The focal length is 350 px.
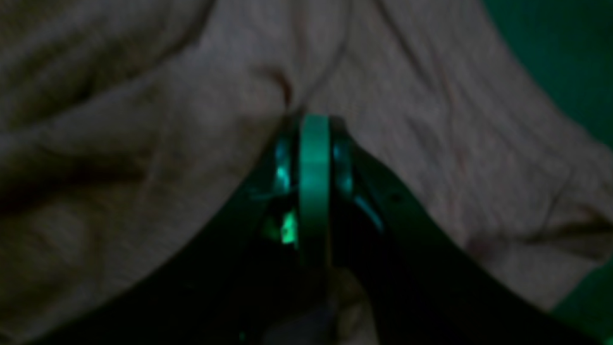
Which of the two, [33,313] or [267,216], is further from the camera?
[33,313]

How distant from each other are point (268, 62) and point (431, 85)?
0.060 m

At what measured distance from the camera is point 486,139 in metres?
0.130

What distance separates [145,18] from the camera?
0.119 m

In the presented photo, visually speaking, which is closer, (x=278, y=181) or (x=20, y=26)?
(x=278, y=181)

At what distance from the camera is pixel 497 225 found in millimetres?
131

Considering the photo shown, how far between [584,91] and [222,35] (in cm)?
14.0

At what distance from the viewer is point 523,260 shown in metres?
0.130

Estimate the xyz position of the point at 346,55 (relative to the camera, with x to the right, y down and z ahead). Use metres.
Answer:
(0.015, -0.042, 0.125)

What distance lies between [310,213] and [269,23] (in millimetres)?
73

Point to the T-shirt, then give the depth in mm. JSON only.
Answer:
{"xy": [105, 130], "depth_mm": 117}

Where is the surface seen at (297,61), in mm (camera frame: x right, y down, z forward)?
(-3, -40, 123)

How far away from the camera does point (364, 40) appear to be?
0.410 feet

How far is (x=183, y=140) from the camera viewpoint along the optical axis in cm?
12.1

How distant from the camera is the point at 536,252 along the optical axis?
0.427 ft

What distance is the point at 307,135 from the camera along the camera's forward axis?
0.094m

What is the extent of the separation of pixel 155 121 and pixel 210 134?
0.019 meters
